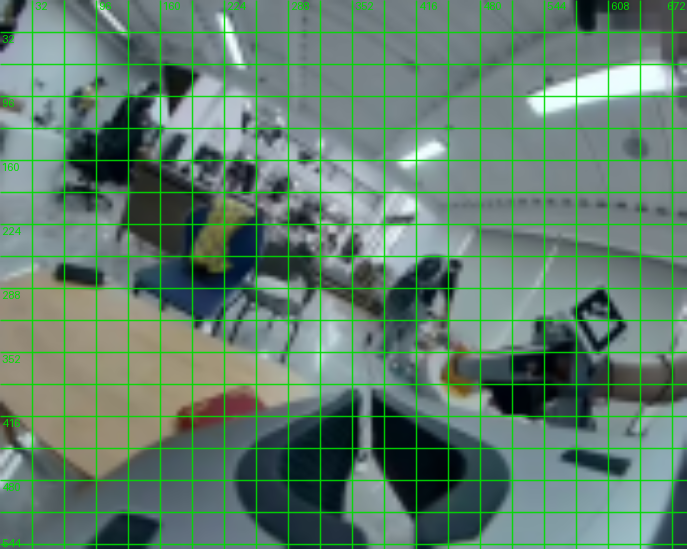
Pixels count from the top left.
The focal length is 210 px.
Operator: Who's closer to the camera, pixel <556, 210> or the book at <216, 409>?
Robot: book at <216, 409>
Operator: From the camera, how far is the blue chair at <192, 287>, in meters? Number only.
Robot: 0.86
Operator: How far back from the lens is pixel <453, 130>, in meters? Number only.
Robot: 2.12
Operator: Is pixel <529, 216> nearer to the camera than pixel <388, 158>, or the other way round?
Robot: pixel <529, 216>
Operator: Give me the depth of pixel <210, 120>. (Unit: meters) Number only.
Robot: 3.43
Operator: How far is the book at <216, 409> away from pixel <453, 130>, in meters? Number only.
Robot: 3.11
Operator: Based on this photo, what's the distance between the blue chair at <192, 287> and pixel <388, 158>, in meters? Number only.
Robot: 3.75
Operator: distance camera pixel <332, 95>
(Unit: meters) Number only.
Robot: 2.78
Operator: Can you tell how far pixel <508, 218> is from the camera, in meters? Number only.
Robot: 2.69
